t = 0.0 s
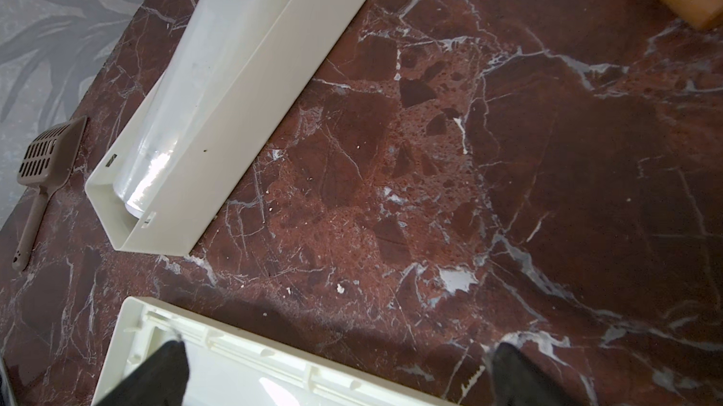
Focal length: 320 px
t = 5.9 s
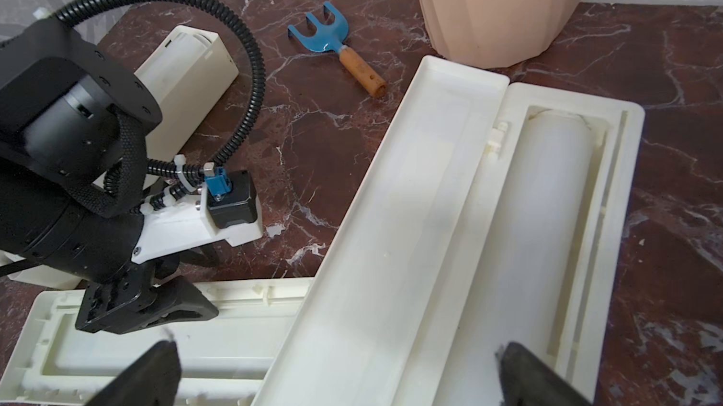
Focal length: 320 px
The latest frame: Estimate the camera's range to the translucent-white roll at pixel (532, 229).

0.228 meters

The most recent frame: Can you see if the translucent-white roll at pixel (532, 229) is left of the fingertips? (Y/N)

N

